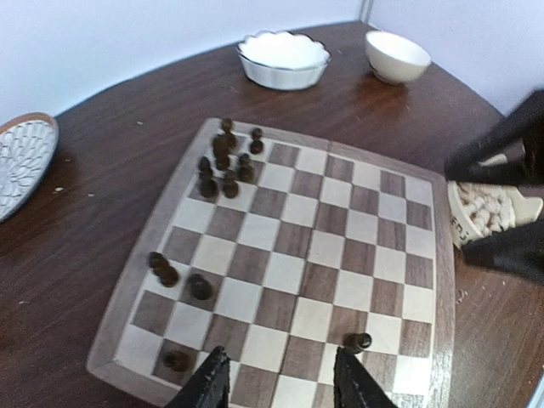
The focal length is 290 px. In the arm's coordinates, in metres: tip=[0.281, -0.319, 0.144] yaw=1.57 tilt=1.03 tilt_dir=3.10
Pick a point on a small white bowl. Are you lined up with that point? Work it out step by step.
Small white bowl: at (397, 59)
Going straight down, the gripper lands at: (270, 372)
Gap right in the picture ≈ 0.178 m
Gap up in the picture ≈ 0.398 m
Picture right, in the arm's axes = (cos(yaw), sin(yaw)) = (cos(1.57), sin(1.57)) = (0.001, 1.000)
Picture up, in the arm's axes = (-sin(yaw), cos(yaw)) = (-1.000, 0.001)
Move = gap right · picture right + gap up · picture up = 0.178 · (0.001, 1.000) + 0.398 · (-1.000, 0.001) = (-0.398, 0.178) m
Target = tip + move = (0.281, -0.319) + (-0.398, 0.178) = (-0.117, -0.141) m
Length of the move = √((-0.398)² + 0.178²) = 0.436 m
Lined up (within 0.02 m)? 0.436 ≥ 0.02, so no
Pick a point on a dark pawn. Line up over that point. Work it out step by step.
Dark pawn: at (231, 189)
Going straight down, the gripper lands at: (270, 372)
Gap right in the picture ≈ -0.040 m
Gap up in the picture ≈ 0.149 m
Picture right, in the arm's axes = (cos(yaw), sin(yaw)) = (cos(1.57), sin(1.57)) = (0.001, 1.000)
Picture up, in the arm's axes = (-sin(yaw), cos(yaw)) = (-1.000, 0.001)
Move = gap right · picture right + gap up · picture up = -0.040 · (0.001, 1.000) + 0.149 · (-1.000, 0.001) = (-0.149, -0.040) m
Target = tip + move = (0.281, -0.319) + (-0.149, -0.040) = (0.132, -0.359) m
Length of the move = √((-0.149)² + (-0.040)²) = 0.154 m
Lined up to begin with (within 0.02 m)? 0.154 ≥ 0.02, so no
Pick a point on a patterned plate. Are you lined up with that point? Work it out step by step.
Patterned plate: at (32, 156)
Going straight down, the gripper lands at: (270, 372)
Gap right in the picture ≈ -0.340 m
Gap up in the picture ≈ 0.214 m
Picture right, in the arm's axes = (cos(yaw), sin(yaw)) = (cos(1.57), sin(1.57)) = (0.001, 1.000)
Picture up, in the arm's axes = (-sin(yaw), cos(yaw)) = (-1.000, 0.001)
Move = gap right · picture right + gap up · picture up = -0.340 · (0.001, 1.000) + 0.214 · (-1.000, 0.001) = (-0.214, -0.340) m
Target = tip + move = (0.281, -0.319) + (-0.214, -0.340) = (0.067, -0.659) m
Length of the move = √((-0.214)² + (-0.340)²) = 0.402 m
Lined up (within 0.02 m)? 0.402 ≥ 0.02, so no
